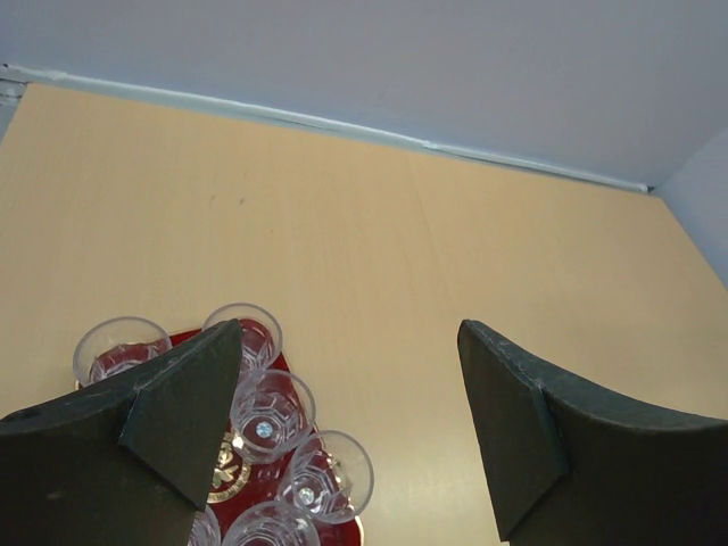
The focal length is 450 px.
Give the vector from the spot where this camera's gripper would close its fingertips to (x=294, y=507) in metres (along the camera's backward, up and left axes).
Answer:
(-0.200, -0.164, 0.052)

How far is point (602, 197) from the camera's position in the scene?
83.6cm

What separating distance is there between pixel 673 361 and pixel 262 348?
0.580 meters

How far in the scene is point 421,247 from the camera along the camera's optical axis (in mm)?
590

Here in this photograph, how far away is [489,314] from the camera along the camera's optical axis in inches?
22.07

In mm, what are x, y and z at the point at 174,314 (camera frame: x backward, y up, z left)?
(-424, -33, 184)

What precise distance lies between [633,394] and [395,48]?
557mm

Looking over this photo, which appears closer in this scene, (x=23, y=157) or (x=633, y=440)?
(x=633, y=440)

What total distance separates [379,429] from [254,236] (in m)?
0.253

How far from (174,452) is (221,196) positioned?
47.2cm

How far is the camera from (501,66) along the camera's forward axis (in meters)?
0.656

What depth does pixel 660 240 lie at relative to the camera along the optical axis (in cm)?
81.6

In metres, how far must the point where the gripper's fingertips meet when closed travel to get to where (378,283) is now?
0.380

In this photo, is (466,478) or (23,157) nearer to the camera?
(466,478)

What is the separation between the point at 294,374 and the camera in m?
0.427

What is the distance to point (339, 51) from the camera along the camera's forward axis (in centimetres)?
60.2

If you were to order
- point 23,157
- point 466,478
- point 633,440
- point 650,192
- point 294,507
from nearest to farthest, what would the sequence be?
point 633,440, point 294,507, point 466,478, point 23,157, point 650,192

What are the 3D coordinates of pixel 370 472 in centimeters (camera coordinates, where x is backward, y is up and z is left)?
(-39.5, -17.2, -0.3)

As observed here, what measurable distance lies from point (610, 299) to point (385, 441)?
43.9cm

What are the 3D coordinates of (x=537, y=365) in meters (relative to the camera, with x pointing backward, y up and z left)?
(-0.098, -0.019, -0.038)

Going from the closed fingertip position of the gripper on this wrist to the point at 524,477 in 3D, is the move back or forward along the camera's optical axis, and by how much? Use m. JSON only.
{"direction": "back", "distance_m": 0.062}

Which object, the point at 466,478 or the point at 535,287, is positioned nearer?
the point at 466,478

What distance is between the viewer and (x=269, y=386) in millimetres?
397

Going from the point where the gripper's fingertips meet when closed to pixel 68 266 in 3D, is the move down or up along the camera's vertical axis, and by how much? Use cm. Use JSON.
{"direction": "up", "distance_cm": 2.8}

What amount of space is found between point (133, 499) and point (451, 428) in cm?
40.8

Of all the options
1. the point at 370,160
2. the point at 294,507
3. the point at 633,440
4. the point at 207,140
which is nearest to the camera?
the point at 633,440

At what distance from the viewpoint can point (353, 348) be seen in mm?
467
